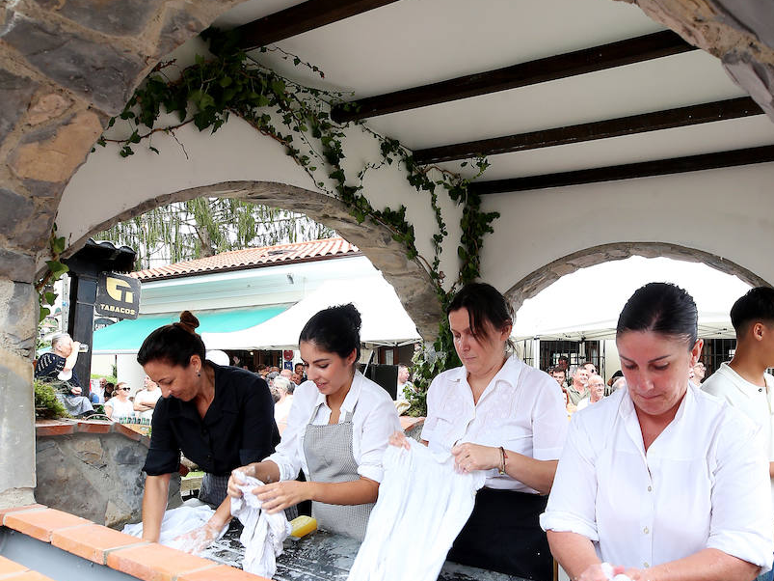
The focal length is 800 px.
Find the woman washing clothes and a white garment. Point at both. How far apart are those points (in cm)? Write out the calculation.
Woman washing clothes: pixel (665, 482), depth ≈ 181.9 cm
White garment: pixel (665, 484), depth ≈ 181.7 cm
Difference across the image ≈ 0.6 cm
Depth difference = 181.9 − 181.7 = 0.2 cm
Distance = √(difference across the image² + depth difference²) = √(0.6² + 0.2²) = 0.6 cm
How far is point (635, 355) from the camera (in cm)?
181.5
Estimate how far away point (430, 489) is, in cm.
217.8
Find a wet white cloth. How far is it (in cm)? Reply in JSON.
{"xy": [410, 532], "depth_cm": 206.0}
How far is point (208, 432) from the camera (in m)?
2.880
